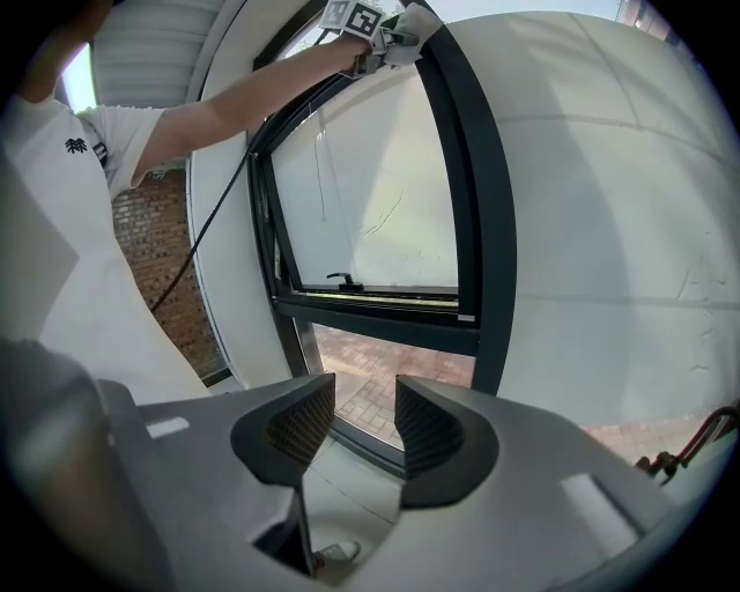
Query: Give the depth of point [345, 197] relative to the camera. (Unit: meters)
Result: 0.518 m.
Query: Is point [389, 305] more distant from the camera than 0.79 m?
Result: No.
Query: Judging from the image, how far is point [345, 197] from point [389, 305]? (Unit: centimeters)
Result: 37.4 cm.
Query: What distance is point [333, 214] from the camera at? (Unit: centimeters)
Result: 57.0 cm.
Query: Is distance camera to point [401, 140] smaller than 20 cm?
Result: No.
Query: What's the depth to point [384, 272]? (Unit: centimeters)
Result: 53.9 cm.
